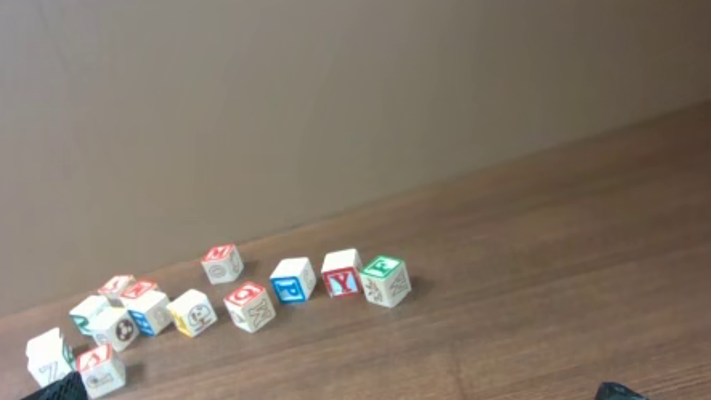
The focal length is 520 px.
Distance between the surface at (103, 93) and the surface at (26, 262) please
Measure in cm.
24 centimeters

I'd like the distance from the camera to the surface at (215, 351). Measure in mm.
447 millimeters

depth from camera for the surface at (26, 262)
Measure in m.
0.62 meters

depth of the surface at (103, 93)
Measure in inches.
22 inches

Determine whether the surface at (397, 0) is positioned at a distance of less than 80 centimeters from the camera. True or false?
True

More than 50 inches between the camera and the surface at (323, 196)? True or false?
False

